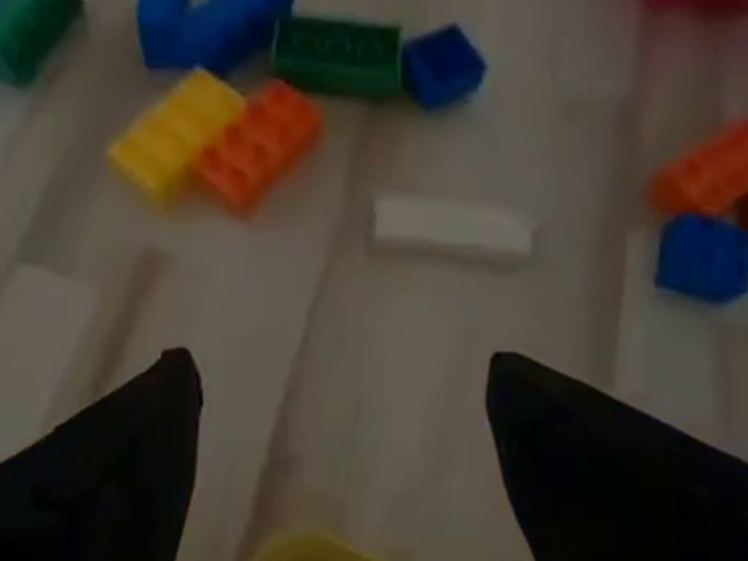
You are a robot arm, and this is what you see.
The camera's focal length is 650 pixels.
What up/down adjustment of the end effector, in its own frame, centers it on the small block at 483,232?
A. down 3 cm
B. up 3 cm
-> A.
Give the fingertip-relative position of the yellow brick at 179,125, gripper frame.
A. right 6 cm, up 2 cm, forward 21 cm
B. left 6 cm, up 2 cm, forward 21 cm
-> B.
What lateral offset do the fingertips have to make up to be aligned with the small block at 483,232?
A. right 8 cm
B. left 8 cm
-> A.
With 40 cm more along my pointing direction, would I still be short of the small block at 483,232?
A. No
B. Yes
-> A.
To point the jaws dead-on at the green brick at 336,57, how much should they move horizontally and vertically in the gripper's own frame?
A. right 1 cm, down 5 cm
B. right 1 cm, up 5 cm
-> B.
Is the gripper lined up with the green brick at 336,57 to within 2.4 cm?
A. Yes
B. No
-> B.
